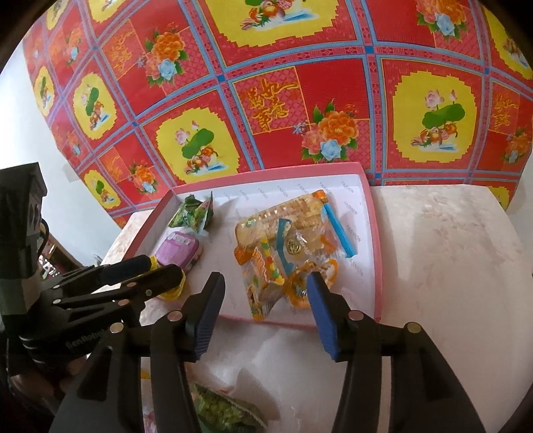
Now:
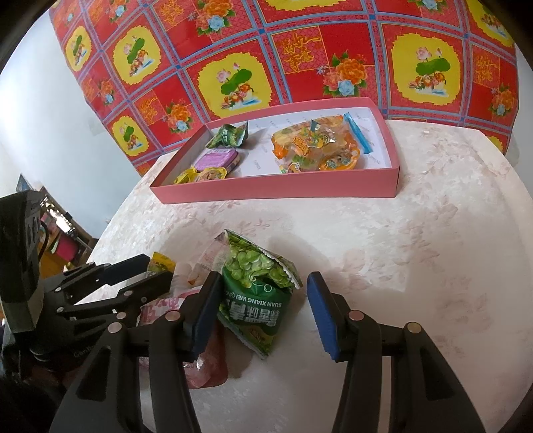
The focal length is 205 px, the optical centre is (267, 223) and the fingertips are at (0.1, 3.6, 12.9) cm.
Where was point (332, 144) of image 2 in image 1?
[304, 253]
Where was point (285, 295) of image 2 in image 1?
out of view
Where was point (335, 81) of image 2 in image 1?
[317, 141]
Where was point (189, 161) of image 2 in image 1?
[155, 238]
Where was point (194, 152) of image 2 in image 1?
[160, 225]
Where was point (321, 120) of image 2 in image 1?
[296, 204]
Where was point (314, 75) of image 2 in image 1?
[290, 135]
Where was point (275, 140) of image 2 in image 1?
[238, 236]
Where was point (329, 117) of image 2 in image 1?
[307, 196]
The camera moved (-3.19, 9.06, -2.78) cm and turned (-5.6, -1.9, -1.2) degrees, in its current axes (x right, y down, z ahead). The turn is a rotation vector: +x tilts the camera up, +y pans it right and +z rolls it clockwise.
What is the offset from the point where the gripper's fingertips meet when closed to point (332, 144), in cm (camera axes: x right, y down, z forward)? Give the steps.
In image 1: (304, 253)
Lens distortion: too large to triangulate
Depth ≈ 18.2 cm
Right of the camera ≈ 6.3 cm
Down from the camera ≈ -7.6 cm
From the fingertips = (right, down, depth) - fingertips = (6.3, -7.6, 18.2) - (0.1, 3.6, 12.9) = (6.2, -11.2, 5.3) cm
Between the fingers? no
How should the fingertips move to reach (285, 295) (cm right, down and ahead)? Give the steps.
In image 1: out of view, so can't triangulate
Depth ≈ 11.0 cm
Right of the camera ≈ 1.0 cm
Down from the camera ≈ 4.1 cm
From the fingertips = (right, down, depth) - fingertips = (1.0, 4.1, 11.0) - (0.1, 3.6, 12.9) = (0.9, 0.5, -1.9) cm
Between the fingers? yes
